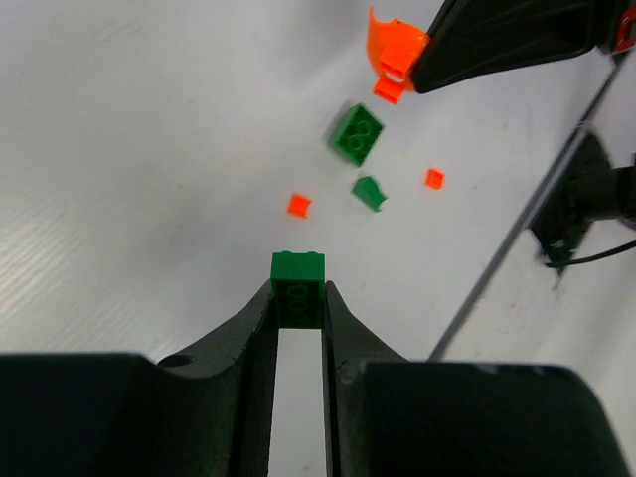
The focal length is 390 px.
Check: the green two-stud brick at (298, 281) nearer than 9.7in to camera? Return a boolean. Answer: true
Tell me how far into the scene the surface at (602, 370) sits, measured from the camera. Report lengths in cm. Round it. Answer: 56cm
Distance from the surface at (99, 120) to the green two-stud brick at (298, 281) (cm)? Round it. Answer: 22cm
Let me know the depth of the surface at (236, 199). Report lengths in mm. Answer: 302mm
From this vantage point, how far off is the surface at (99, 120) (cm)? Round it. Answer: 26cm
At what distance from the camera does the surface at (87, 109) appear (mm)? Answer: 255mm
